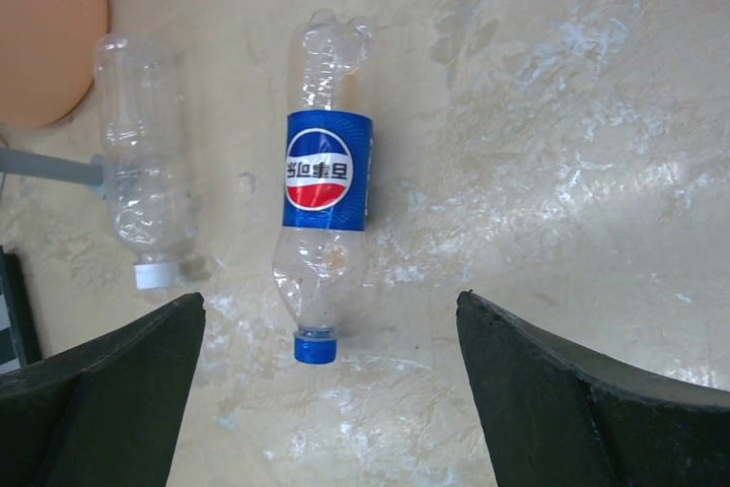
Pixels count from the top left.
1. Of the white cap located at (x=157, y=274) or the Pepsi bottle located at (x=318, y=263), which would a left-moving sweep hit last? Answer in JSON.
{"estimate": "the white cap"}
2. In a pixel editor, which arrow, right or left, would you hold to drag a marker placed on the Pepsi bottle located at (x=318, y=263) over to the white cap located at (x=157, y=274)? Answer in JSON.
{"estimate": "left"}
